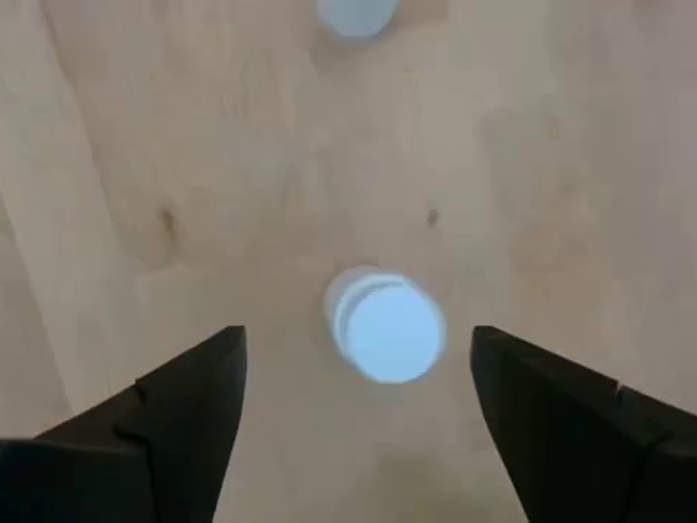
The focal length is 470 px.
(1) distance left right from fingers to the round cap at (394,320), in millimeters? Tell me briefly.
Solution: Estimate: 18 millimeters to the right.
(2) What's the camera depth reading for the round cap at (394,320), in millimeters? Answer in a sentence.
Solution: The round cap at (394,320) sits about 162 millimeters away.
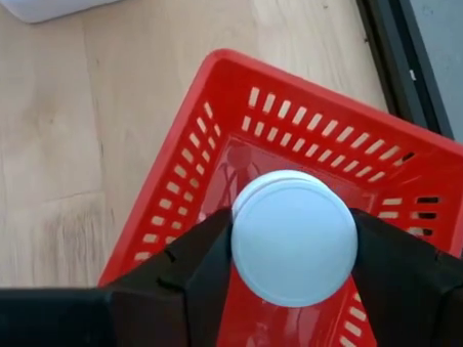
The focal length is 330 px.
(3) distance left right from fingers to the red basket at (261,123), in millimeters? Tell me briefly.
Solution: Estimate: 8 millimeters to the left.
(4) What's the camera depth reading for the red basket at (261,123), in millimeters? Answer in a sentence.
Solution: The red basket at (261,123) sits about 161 millimeters away.
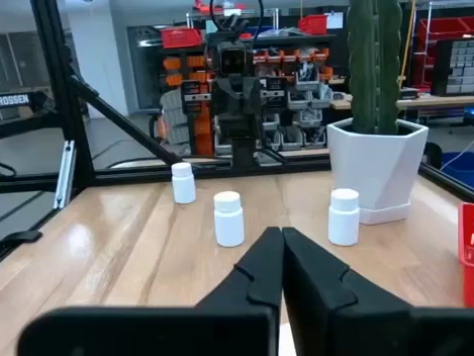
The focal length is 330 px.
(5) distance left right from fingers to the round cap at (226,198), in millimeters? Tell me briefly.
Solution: Estimate: 39 millimeters to the left.
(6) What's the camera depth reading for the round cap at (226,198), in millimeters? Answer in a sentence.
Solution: The round cap at (226,198) sits about 444 millimeters away.
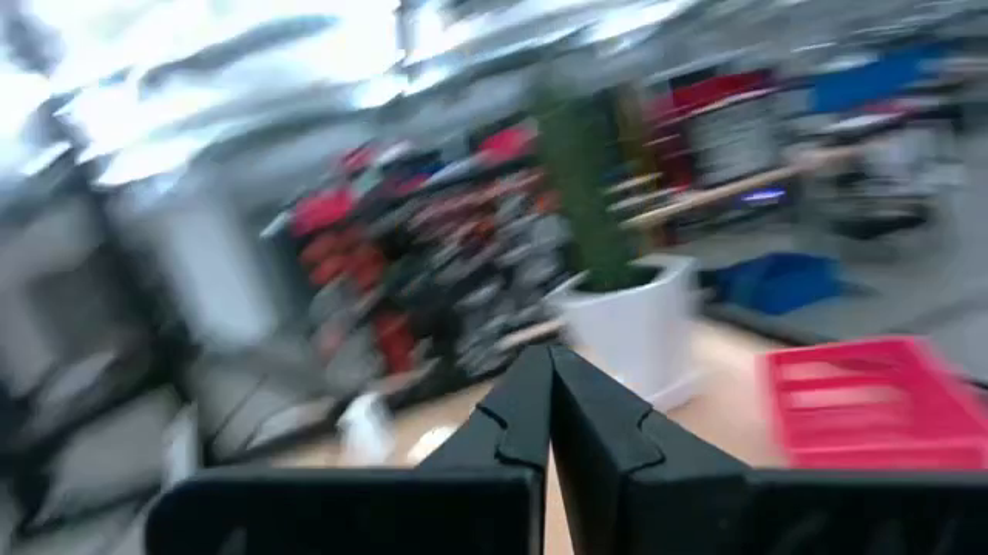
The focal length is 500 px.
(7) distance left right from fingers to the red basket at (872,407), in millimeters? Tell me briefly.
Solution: Estimate: 295 millimeters to the right.
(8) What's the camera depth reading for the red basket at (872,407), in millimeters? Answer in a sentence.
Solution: The red basket at (872,407) sits about 404 millimeters away.
